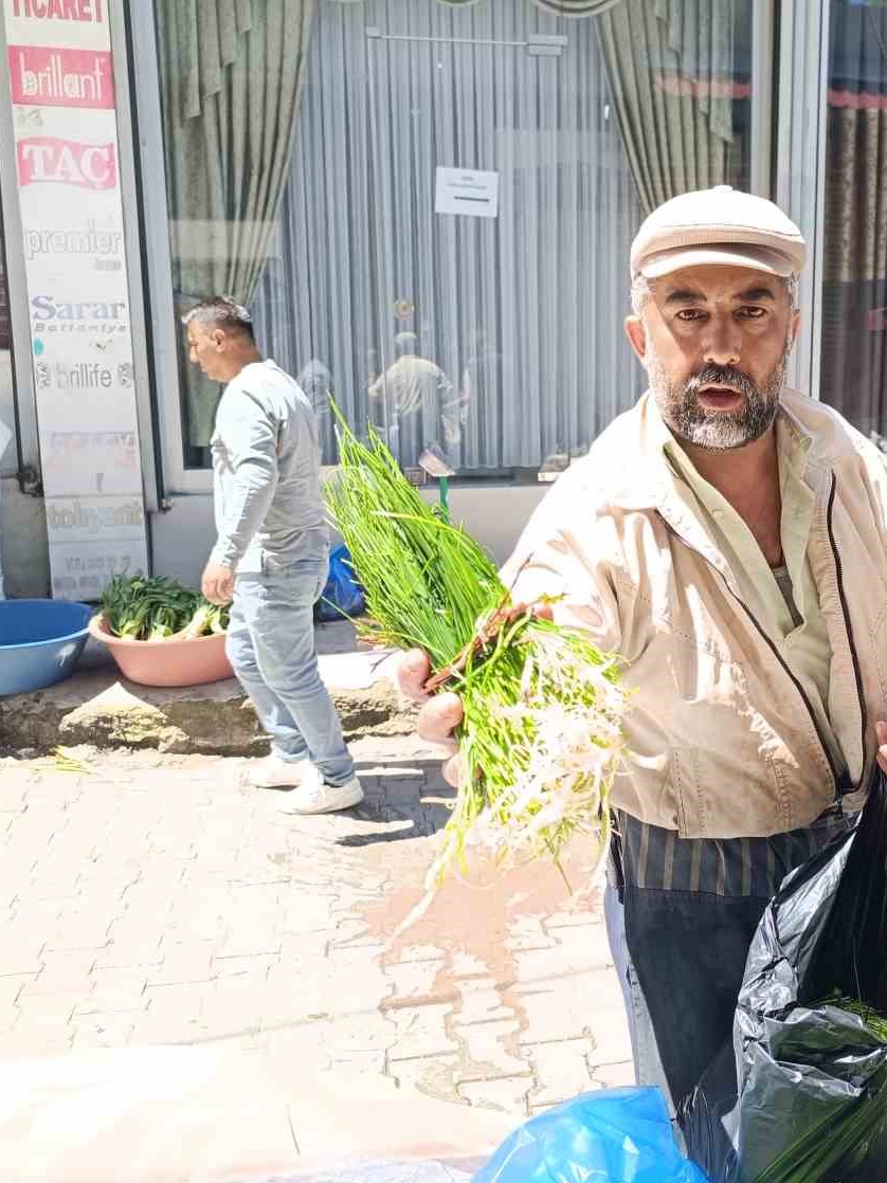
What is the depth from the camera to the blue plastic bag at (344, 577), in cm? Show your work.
Opposite edges: (335, 543), (342, 620)
True span across the line of sight: about 37.6 cm
Span in the image = sqrt((342 - 335)^2 + (620 - 543)^2) = 77 px
Focal length: about 1240 px
Distance = focal length * true span / span in the image = 1240 * 37.6 / 77 = 605.5 cm
